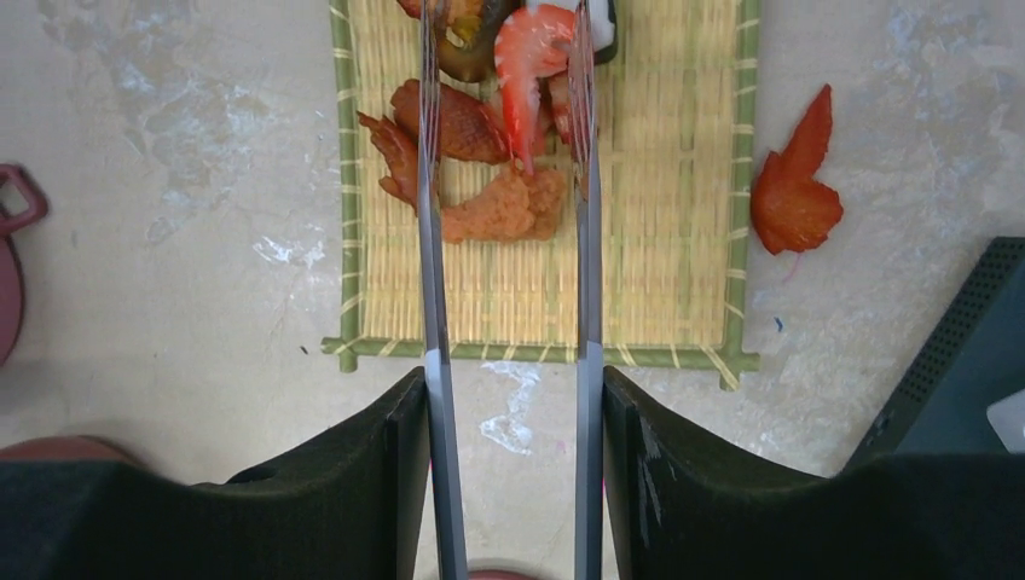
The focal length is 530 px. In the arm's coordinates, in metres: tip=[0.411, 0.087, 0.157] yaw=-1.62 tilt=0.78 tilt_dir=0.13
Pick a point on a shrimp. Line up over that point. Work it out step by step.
Shrimp: at (536, 35)
Spot straight below the gripper: (561, 334)
Offset right in the image ~ -0.009 m
Offset up in the image ~ 0.140 m
Image right, in the arm's axes = (cos(yaw), sin(yaw)) = (cos(-1.62), sin(-1.62)) = (-0.049, -0.999)
Image up, in the arm's axes = (-sin(yaw), cos(yaw)) = (0.999, -0.049)
Move = offset right * image right + offset up * image up = -0.009 * (-0.049, -0.999) + 0.140 * (0.999, -0.049) = (0.140, 0.002) m
Target = tip + move = (0.411, 0.087) + (0.140, 0.002) = (0.551, 0.089) m
Distance to move = sqrt(0.140**2 + 0.002**2) = 0.140 m
Already lined up (within 0.02 m)? 0.140 >= 0.02, so no
